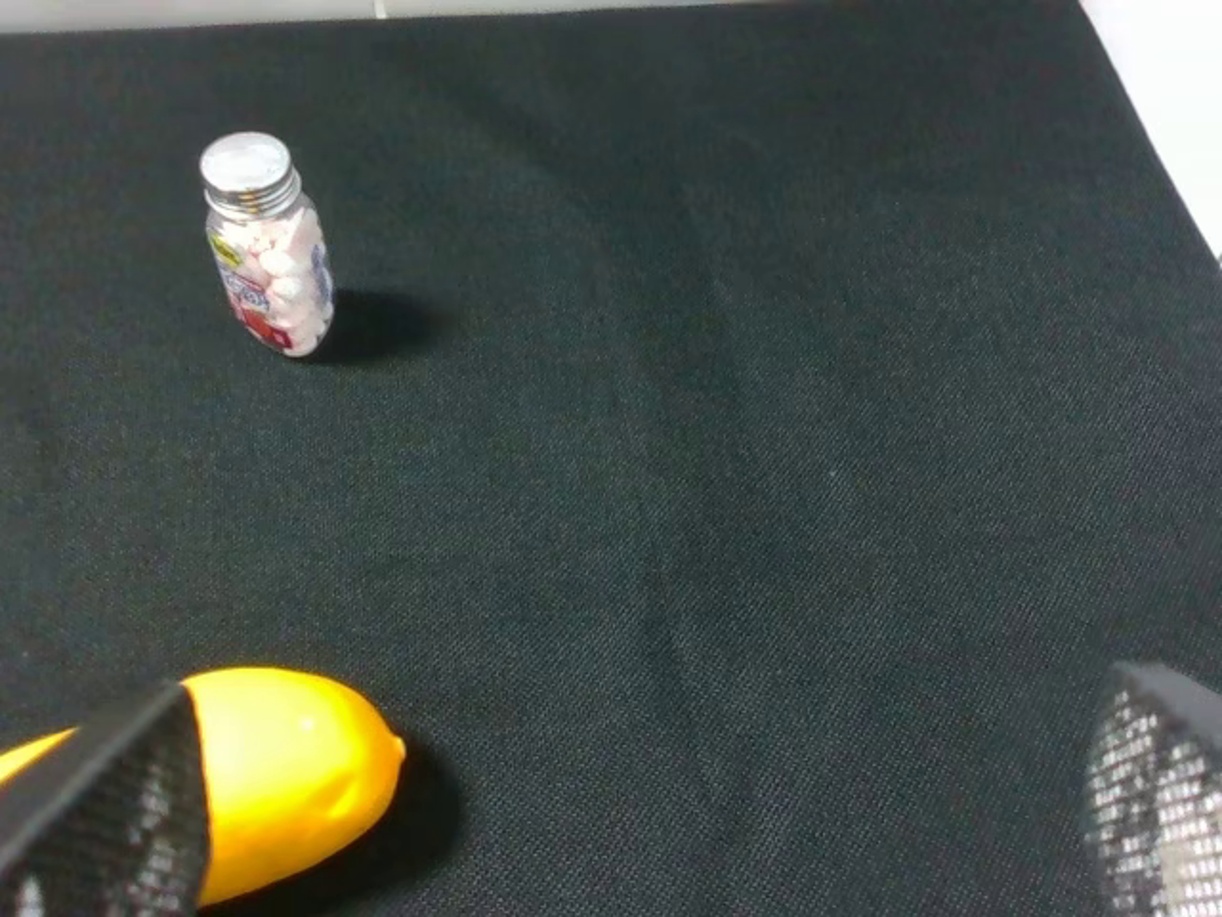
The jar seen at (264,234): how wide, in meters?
approximately 0.041 m

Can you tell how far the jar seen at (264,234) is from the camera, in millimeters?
approximately 425 mm

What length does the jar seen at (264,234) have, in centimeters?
approximately 8.7 cm

